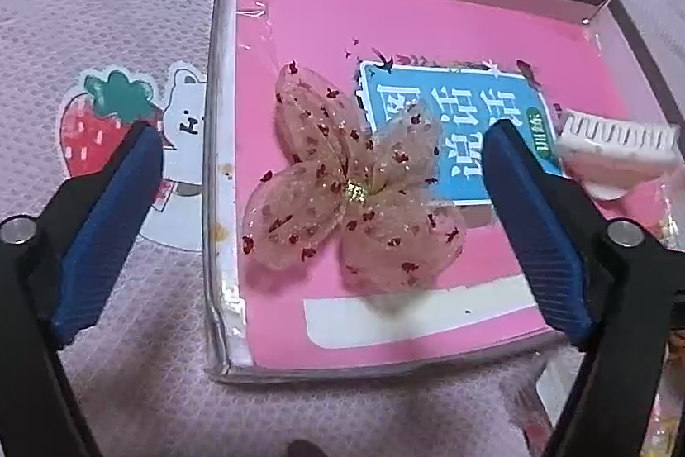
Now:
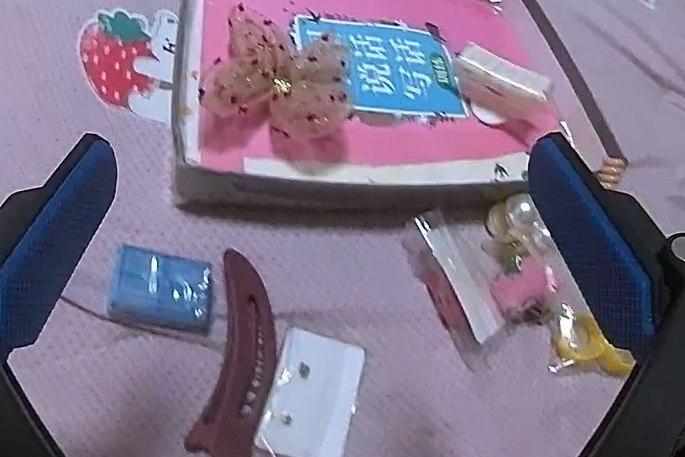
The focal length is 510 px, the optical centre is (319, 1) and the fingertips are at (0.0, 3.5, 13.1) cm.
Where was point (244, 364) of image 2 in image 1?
out of view
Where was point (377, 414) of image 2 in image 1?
out of view
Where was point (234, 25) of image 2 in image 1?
[284, 97]
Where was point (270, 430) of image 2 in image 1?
out of view
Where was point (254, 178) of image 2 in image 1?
[326, 356]
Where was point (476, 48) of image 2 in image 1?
[576, 96]
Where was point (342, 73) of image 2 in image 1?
[436, 168]
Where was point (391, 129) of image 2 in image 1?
[488, 228]
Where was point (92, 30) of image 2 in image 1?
[77, 107]
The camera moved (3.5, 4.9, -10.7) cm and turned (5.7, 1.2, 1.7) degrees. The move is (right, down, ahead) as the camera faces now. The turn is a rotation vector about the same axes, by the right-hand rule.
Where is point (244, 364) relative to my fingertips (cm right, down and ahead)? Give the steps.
Same point in image 1: out of view, so can't triangulate
Depth ≈ 17.3 cm
Right of the camera ≈ -3.1 cm
Down from the camera ≈ 15.3 cm
From the fingertips = (right, down, depth) - fingertips = (-3.1, 15.3, 17.3) - (0.0, 3.5, 13.1) = (-3.1, 11.8, 4.2) cm
Is that point where the fingertips would close? no
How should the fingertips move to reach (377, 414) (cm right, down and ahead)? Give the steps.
Same point in image 1: out of view, so can't triangulate
Depth ≈ 17.9 cm
Right of the camera ≈ 2.7 cm
Down from the camera ≈ 19.3 cm
From the fingertips = (right, down, depth) - fingertips = (2.7, 19.3, 17.9) - (0.0, 3.5, 13.1) = (2.7, 15.8, 4.8) cm
Is that point where the fingertips would close? no
